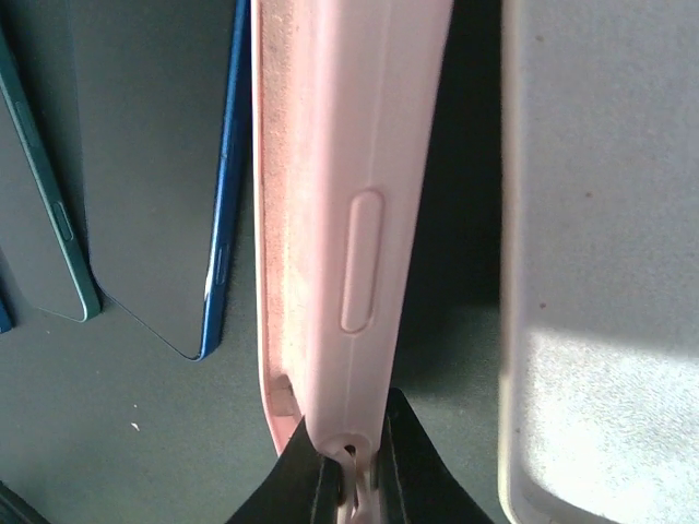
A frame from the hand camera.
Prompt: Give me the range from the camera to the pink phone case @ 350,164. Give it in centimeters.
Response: 5

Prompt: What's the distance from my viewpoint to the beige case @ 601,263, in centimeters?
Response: 8

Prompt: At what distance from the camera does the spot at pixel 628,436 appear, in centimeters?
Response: 9

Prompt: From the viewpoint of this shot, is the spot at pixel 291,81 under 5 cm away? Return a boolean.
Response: false

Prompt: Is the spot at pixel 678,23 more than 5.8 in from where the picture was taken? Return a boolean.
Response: false

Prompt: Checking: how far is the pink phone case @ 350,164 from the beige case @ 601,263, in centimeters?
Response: 6

